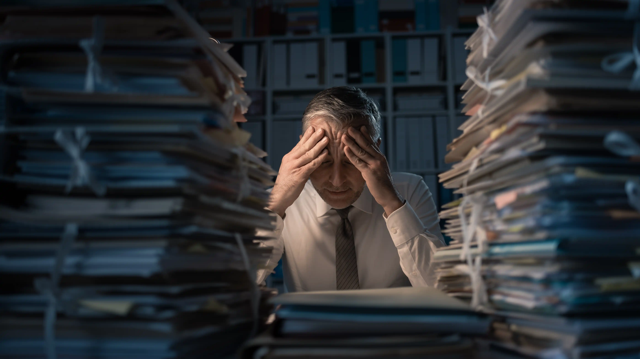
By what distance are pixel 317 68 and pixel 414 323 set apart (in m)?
2.91

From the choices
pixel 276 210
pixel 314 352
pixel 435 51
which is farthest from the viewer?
pixel 435 51

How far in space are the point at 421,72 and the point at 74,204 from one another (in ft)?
9.89

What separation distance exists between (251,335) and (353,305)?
169 millimetres

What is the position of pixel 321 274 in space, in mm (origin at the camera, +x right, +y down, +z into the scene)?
(6, 430, 1893)

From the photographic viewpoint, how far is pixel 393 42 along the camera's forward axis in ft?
10.4

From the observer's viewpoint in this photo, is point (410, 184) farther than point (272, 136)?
No

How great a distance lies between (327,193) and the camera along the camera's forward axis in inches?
65.8

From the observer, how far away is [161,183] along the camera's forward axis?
44cm

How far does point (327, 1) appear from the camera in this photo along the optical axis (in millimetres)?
3299

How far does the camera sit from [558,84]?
0.42 m

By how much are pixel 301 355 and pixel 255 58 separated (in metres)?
3.09

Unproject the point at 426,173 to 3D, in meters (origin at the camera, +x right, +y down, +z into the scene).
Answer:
(0.79, -0.05, 3.09)

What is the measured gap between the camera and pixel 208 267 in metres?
0.48

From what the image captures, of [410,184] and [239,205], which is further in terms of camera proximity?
[410,184]

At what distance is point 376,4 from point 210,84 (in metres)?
3.09

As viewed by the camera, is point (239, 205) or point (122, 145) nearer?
point (122, 145)

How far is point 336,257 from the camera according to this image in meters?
1.75

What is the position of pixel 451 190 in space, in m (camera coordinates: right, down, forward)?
(0.99, 0.09, 3.13)

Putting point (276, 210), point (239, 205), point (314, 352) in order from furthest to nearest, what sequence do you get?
1. point (276, 210)
2. point (239, 205)
3. point (314, 352)

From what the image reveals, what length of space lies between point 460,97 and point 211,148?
114 inches

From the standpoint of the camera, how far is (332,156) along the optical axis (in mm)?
1474

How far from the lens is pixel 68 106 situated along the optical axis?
464 millimetres
